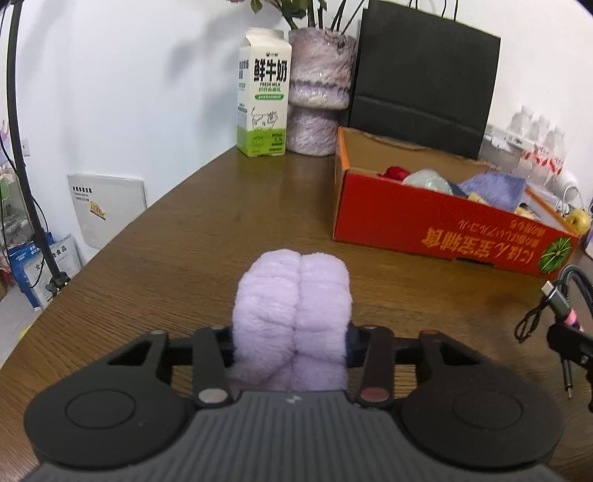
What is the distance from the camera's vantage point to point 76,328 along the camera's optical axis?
148mm

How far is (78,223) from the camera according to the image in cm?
90.4

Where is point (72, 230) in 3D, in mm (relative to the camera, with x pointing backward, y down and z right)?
(-947, -74, -1001)

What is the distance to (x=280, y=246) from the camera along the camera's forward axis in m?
0.255

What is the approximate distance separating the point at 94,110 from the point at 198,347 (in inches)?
37.07

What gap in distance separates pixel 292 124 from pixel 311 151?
65 millimetres

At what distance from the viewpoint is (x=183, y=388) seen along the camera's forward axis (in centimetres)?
13.1

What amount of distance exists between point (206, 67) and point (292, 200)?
1.547ft

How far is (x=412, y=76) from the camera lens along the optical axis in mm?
385

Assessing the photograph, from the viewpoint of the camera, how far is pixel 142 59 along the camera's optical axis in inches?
20.90

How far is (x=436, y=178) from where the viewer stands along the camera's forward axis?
26.0cm

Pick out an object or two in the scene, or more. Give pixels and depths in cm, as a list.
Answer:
- fluffy lilac rolled towel (293, 315): 11.2 cm
- milk carton (263, 92): 40.9 cm
- brown wooden table (208, 222): 27.8 cm

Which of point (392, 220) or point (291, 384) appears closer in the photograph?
point (291, 384)

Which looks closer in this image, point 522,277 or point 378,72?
point 522,277

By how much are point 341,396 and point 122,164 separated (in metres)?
0.916

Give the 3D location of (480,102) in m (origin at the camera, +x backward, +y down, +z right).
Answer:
(-0.367, -0.262, 0.336)

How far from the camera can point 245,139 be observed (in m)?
0.458

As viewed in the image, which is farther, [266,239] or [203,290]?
[266,239]
